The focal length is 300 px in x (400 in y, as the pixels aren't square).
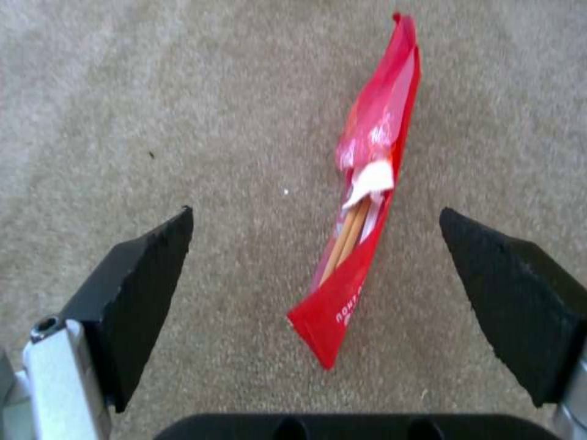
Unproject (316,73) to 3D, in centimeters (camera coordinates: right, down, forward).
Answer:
(2.5, -11.5, 31.7)

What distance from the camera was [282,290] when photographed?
219 millimetres

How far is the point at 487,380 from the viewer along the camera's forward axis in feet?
0.65

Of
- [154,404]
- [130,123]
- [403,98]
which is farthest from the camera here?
[130,123]

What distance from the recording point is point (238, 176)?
0.859 feet

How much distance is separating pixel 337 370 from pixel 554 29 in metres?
0.39

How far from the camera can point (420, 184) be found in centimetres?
25.8

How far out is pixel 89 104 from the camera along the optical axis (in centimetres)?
29.5

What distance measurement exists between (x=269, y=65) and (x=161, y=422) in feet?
0.87

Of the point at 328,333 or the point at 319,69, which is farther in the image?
the point at 319,69

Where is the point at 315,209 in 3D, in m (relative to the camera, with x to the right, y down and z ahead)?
(0.019, -0.005, 0.249)

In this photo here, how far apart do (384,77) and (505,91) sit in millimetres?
157

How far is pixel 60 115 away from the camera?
28.8 cm

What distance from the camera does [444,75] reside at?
31.5 centimetres

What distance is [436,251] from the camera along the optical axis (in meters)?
0.23

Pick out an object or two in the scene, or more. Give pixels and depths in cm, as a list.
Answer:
- red wrapper (366, 202): 22.7 cm

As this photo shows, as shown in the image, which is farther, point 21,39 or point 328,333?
point 21,39

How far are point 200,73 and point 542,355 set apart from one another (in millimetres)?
324
